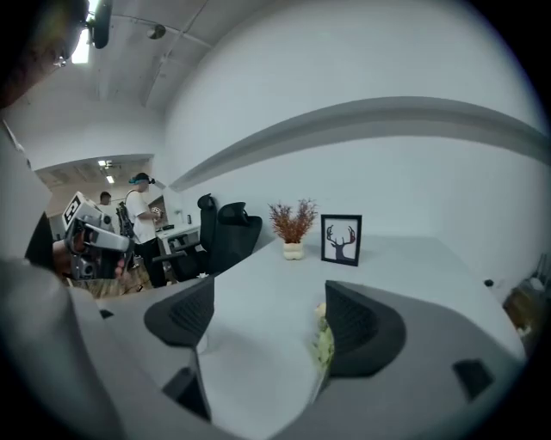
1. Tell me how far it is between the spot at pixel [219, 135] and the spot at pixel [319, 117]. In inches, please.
32.2
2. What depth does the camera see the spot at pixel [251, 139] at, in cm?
86.9
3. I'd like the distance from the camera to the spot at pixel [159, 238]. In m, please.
1.325
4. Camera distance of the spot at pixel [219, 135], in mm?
964
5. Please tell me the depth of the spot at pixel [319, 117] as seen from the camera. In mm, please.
616
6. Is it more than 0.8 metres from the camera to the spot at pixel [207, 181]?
Yes
